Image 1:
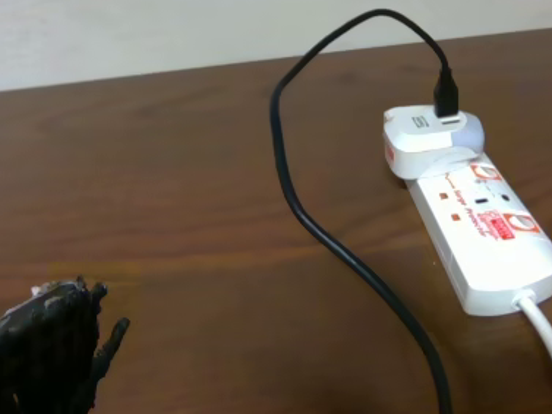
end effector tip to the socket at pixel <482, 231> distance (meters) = 0.216
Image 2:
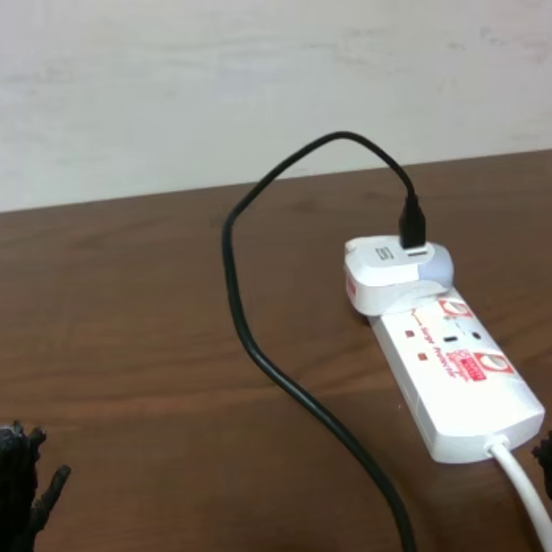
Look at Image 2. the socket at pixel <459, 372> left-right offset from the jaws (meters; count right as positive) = +0.099
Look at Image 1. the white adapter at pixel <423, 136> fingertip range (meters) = 0.248
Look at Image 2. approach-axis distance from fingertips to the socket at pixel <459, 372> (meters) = 0.169
